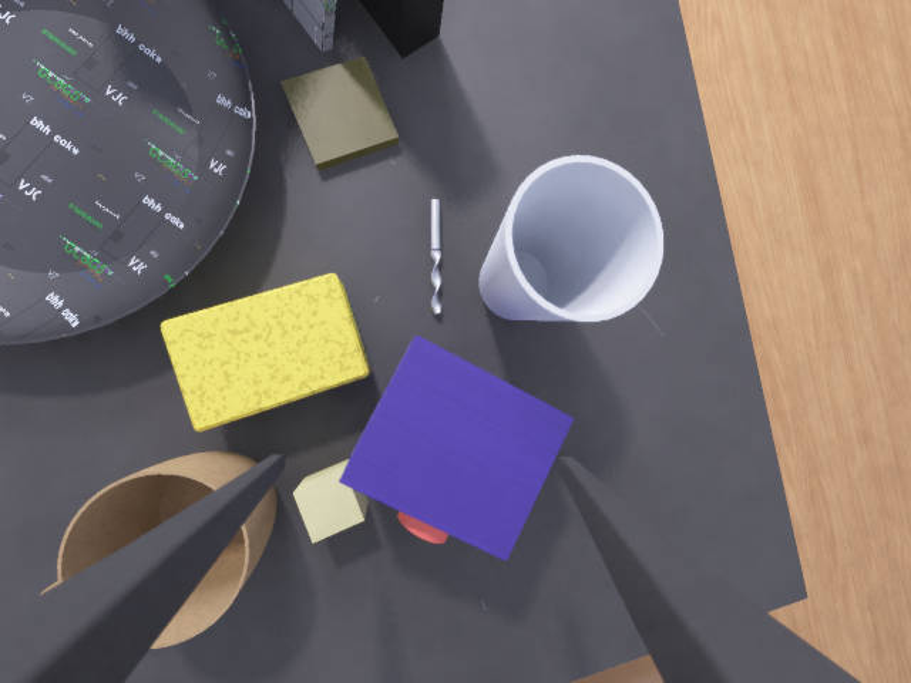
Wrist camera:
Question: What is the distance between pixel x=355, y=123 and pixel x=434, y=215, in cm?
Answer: 8.1 cm

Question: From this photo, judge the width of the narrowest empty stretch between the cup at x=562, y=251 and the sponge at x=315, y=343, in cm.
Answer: 8.6 cm

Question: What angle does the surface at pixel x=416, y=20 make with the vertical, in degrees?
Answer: 0°

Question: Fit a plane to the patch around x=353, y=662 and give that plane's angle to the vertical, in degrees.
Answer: 90°

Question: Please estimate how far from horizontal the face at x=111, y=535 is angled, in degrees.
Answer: 86°

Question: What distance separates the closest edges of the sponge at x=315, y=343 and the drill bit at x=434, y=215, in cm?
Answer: 5.2 cm

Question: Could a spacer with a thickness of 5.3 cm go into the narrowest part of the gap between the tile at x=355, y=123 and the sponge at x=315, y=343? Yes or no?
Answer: yes

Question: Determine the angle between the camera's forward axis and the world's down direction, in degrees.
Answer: 9°

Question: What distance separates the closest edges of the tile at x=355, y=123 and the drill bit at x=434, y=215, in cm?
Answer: 4.7 cm

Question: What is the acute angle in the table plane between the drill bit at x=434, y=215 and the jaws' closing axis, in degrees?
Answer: 89°

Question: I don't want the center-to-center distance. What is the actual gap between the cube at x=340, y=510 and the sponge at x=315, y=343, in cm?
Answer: 5.0 cm

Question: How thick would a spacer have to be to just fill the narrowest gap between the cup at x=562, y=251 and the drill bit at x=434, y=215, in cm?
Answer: 2.7 cm

